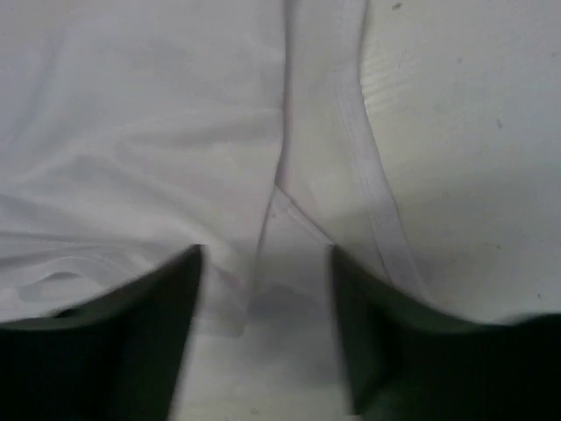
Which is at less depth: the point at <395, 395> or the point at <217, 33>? The point at <395, 395>.
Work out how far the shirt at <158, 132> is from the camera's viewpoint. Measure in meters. 0.189 meters.
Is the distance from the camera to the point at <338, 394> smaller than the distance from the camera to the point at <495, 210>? No.
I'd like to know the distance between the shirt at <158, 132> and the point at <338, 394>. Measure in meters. 0.180 meters.
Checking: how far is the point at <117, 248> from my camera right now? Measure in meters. 0.206 meters.
